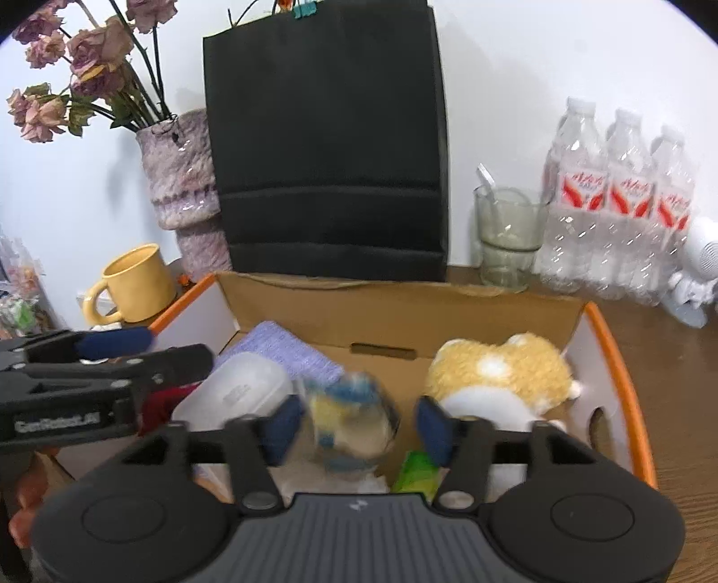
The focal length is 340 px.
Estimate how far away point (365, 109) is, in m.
0.251
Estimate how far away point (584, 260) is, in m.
0.327
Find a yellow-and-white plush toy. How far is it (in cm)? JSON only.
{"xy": [529, 367], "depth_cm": 18.7}
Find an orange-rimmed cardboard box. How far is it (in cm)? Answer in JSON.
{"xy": [382, 328], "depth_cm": 28.2}
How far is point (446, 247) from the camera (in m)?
0.334
